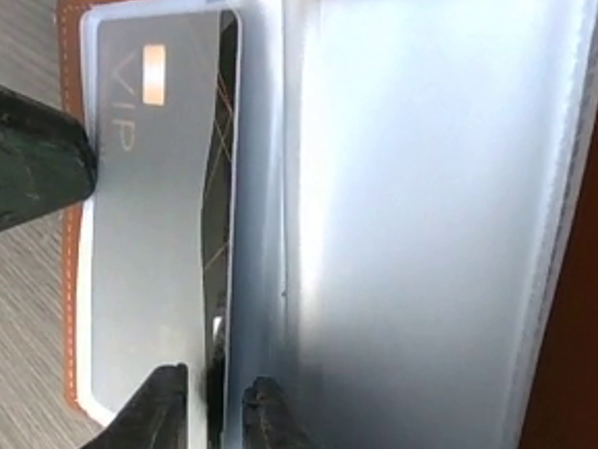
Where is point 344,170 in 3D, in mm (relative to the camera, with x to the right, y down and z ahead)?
(6, -8, 118)

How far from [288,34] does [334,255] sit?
1.35 inches

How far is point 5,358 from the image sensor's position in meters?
0.253

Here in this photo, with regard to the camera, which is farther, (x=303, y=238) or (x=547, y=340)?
(x=303, y=238)

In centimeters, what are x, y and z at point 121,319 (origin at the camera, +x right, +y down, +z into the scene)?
(-3.8, 2.0, 16.8)

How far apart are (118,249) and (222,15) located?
2.23 inches

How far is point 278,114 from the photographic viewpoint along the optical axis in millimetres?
129

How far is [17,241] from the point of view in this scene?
0.768ft

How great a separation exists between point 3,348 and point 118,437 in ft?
0.549

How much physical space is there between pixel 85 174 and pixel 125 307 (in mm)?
30

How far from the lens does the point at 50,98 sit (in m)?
0.208

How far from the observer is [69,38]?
7.57 inches

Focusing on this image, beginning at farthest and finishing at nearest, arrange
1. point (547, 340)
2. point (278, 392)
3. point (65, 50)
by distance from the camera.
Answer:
point (65, 50)
point (278, 392)
point (547, 340)

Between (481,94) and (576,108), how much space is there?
0.012m

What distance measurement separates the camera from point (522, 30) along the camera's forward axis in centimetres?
9.1

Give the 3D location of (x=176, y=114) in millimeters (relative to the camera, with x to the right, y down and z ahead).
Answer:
(-22, -19, 146)

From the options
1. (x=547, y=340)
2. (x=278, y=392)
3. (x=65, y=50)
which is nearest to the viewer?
(x=547, y=340)

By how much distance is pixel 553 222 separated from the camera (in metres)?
0.091

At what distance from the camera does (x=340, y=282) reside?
4.80 inches

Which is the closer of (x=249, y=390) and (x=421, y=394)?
(x=421, y=394)

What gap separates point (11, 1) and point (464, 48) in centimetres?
15.9

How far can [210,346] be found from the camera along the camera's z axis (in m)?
0.142
